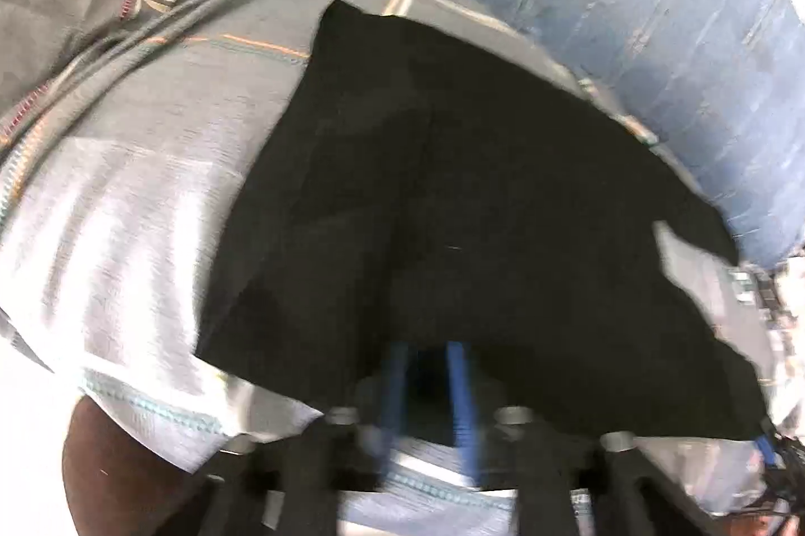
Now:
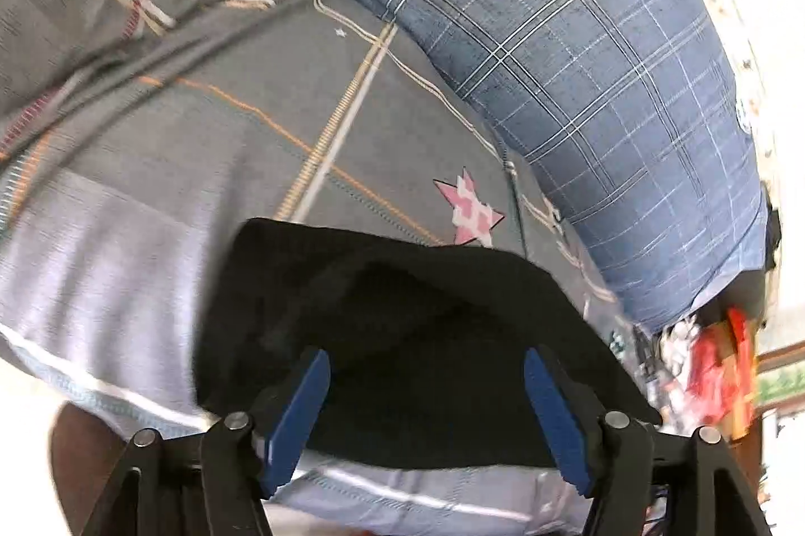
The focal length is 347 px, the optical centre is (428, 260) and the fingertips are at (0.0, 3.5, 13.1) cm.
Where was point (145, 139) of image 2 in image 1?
[154, 90]
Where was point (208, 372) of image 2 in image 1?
[214, 327]
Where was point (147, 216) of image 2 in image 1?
[152, 161]
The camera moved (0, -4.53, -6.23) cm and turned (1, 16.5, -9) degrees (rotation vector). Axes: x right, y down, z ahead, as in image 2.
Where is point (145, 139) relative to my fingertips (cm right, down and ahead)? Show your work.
Match in image 1: (154, 90)
Lens distortion: too large to triangulate
Depth ≈ 14.9 cm
Right of the camera ≈ -17.2 cm
Down from the camera ≈ -7.4 cm
From the fingertips = (right, down, depth) − fingertips = (-17.2, -7.4, 14.9) − (0.0, 3.5, 13.1) = (-17.2, -10.9, 1.8) cm
If I closed now, would that point be between the fingertips? no
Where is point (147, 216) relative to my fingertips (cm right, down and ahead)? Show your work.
Match in image 1: (152, 161)
Lens distortion: too large to triangulate
Depth ≈ 14.4 cm
Right of the camera ≈ -15.6 cm
Down from the camera ≈ -2.5 cm
From the fingertips = (right, down, depth) − fingertips = (-15.6, -2.5, 14.4) − (0.0, 3.5, 13.1) = (-15.6, -6.0, 1.3) cm
If I closed now, would that point be between the fingertips? no
